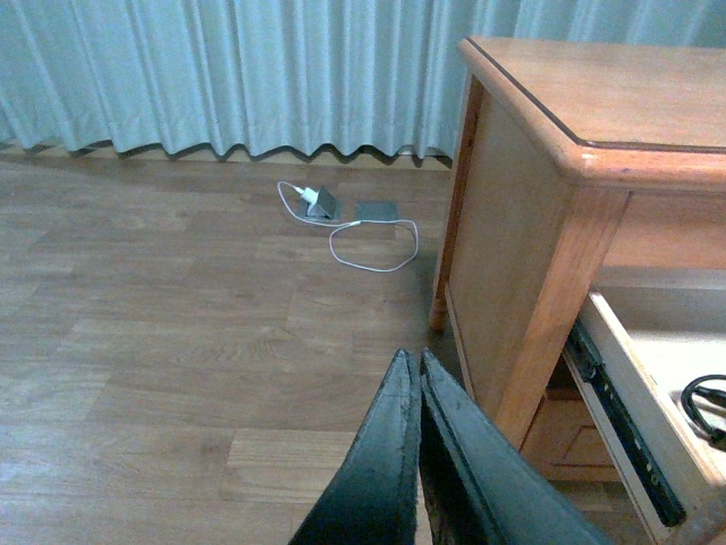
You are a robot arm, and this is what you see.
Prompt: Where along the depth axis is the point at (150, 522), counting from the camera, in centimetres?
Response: 59.4 cm

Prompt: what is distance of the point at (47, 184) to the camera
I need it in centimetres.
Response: 141.3 cm

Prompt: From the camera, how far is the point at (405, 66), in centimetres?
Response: 142.8 cm

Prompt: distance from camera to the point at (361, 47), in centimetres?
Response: 138.3 cm

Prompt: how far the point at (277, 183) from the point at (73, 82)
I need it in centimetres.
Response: 72.1 cm

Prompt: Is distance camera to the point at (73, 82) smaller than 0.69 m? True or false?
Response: False

